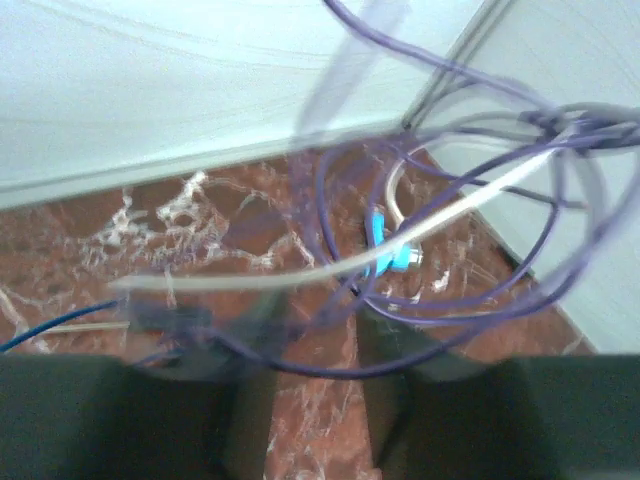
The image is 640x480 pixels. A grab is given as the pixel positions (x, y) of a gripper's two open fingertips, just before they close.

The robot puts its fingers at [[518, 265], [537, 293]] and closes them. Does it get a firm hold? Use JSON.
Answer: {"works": false, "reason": "finger_hits_object"}

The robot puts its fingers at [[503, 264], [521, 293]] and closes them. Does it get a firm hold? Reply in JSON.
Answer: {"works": true}

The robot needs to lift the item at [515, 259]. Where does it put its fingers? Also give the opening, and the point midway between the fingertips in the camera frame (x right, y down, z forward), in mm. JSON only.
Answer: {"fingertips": [[497, 277], [509, 294]], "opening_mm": 31, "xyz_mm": [288, 70, 614]}

